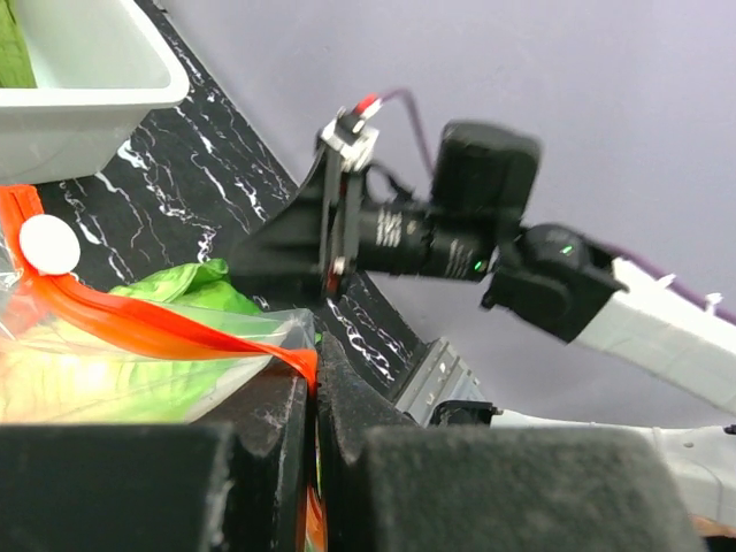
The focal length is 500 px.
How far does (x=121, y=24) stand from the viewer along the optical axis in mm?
442

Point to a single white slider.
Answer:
(50, 244)

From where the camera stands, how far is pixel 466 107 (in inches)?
25.87

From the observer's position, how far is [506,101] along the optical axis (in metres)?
0.637

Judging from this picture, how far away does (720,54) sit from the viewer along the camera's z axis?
54.6cm

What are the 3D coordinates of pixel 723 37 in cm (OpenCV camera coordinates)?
(35.9, -24.2, 54.0)

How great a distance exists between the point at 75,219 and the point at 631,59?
610 millimetres

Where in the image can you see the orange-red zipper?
[128, 324]

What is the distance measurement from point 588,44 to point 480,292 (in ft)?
1.118

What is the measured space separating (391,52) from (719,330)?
0.502 metres

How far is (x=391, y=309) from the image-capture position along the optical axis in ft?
2.473

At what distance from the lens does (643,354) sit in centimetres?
37.0

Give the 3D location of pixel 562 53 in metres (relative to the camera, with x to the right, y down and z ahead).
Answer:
(0.223, -0.257, 0.596)

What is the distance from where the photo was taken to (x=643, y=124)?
59.0 cm

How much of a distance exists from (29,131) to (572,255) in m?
0.404

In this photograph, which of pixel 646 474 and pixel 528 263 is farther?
pixel 528 263

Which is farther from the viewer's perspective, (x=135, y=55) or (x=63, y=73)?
(x=63, y=73)

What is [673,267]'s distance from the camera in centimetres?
63.1
